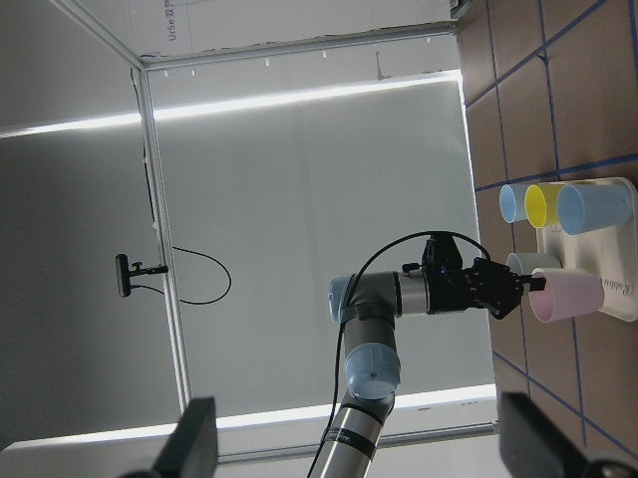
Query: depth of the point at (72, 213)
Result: 239.9 cm
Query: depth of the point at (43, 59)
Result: 238.2 cm
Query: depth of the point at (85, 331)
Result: 240.2 cm
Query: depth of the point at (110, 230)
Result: 238.5 cm
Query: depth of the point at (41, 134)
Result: 240.0 cm
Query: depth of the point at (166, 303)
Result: 138.5 cm
